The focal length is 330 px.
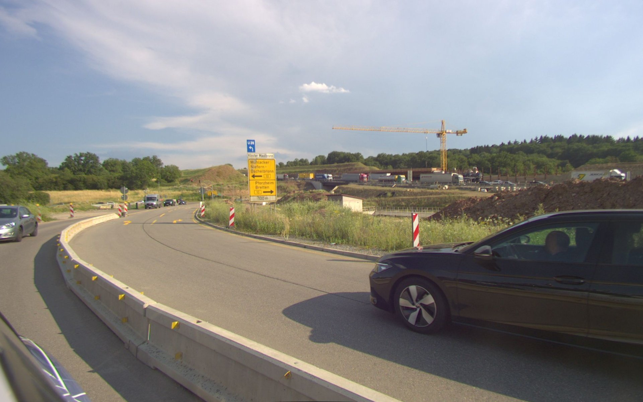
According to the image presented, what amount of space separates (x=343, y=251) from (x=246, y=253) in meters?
3.10

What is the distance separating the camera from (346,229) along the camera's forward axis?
1317 centimetres

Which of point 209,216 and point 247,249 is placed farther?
point 209,216

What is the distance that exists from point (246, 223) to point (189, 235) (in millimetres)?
3637

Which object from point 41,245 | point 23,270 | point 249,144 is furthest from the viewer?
point 249,144

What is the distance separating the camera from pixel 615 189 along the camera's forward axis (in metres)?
14.1

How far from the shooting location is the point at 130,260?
30.0 feet

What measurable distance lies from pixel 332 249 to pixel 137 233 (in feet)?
39.4

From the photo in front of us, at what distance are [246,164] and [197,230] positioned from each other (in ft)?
18.4

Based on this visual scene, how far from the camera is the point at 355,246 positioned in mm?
11571

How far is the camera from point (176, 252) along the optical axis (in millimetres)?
11018

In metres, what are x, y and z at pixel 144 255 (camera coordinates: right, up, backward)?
(-5.33, -1.67, -10.35)

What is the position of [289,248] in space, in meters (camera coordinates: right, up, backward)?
(-0.95, -1.68, -11.86)

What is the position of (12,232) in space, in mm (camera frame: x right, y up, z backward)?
(-12542, -1332, -13795)

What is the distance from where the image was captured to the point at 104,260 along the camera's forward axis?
9.20 metres

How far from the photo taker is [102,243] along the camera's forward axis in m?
13.4

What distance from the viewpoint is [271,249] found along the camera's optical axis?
37.4 ft

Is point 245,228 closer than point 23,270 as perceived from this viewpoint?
No

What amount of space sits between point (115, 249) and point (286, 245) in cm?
590

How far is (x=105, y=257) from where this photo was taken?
9.78 meters

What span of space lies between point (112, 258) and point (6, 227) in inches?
315

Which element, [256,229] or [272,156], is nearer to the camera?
[256,229]

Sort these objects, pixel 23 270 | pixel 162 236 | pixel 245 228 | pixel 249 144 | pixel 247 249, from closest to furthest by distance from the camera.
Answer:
pixel 23 270
pixel 247 249
pixel 162 236
pixel 245 228
pixel 249 144
